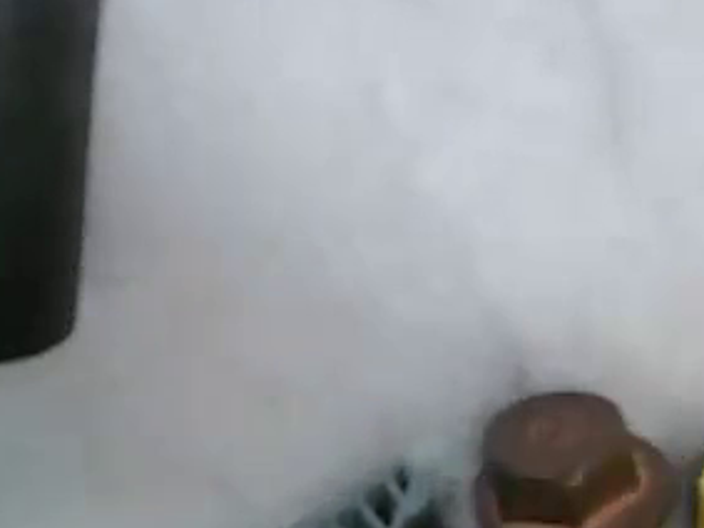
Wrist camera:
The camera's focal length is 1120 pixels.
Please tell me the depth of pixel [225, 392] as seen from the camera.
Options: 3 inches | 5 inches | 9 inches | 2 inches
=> 5 inches
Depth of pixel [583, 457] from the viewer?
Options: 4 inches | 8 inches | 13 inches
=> 4 inches
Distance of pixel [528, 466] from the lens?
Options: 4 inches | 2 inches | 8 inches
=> 4 inches
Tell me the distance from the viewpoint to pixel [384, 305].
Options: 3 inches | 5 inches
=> 5 inches
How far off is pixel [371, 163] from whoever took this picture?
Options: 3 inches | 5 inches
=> 5 inches
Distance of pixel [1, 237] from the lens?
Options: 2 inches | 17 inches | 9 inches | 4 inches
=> 4 inches
